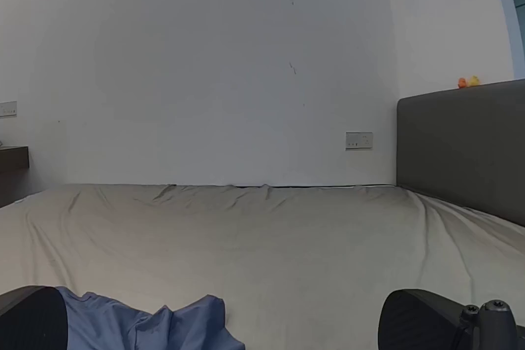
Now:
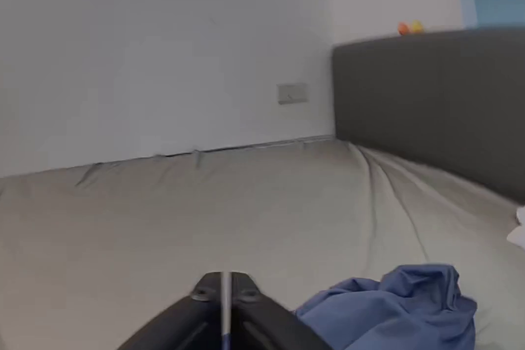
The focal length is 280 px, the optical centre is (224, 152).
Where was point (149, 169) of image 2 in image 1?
[221, 196]
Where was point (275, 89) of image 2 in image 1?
[343, 136]
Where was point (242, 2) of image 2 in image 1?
[317, 52]
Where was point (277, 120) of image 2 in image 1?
[342, 164]
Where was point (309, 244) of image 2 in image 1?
[367, 263]
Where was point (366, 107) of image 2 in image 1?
[426, 156]
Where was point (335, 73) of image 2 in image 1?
[399, 124]
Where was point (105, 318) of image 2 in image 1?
[184, 298]
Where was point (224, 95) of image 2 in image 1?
[296, 137]
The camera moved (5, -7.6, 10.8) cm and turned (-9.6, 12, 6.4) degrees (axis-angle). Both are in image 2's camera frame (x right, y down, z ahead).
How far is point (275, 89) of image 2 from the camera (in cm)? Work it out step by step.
Match in image 1: (343, 136)
Lens distortion: too large to triangulate
Depth ≈ 142.5 cm
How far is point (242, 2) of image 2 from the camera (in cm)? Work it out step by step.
Match in image 1: (317, 52)
Lens distortion: too large to triangulate
Depth ≈ 128.8 cm
